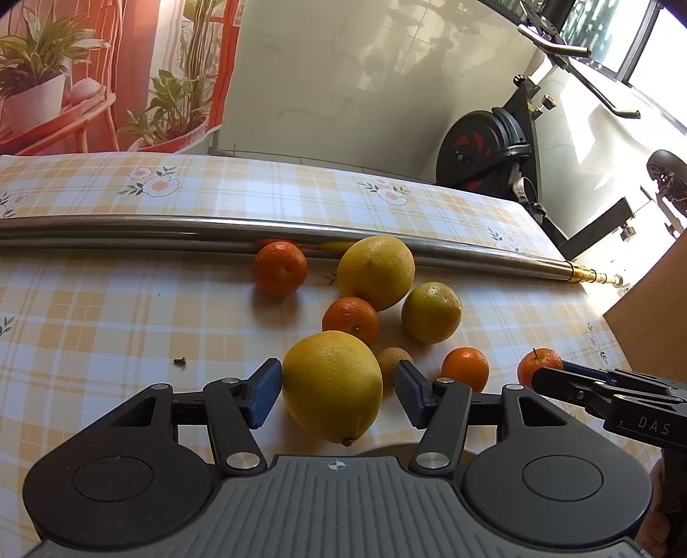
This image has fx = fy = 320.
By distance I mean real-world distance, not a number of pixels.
The spot at pixel <304, 444> lies at a distance from the spot at pixel <335, 30> of about 1.292 m.
The spot at pixel <226, 330> lies at a distance from the spot at pixel <204, 37> of about 0.894 m.
The spot at pixel <167, 75> lies at a distance from the spot at pixel <218, 106> of about 0.309 m.
The distance from the camera to the spot at pixel <335, 30> comes out to 0.909 m.
The camera depth at the spot at pixel <218, 106> is 0.907 m.
The spot at pixel <226, 330> appears at a camera distance of 0.205 m.
As for the spot at pixel <255, 74> and the spot at pixel <204, 37>, the farther away is the spot at pixel <255, 74>.
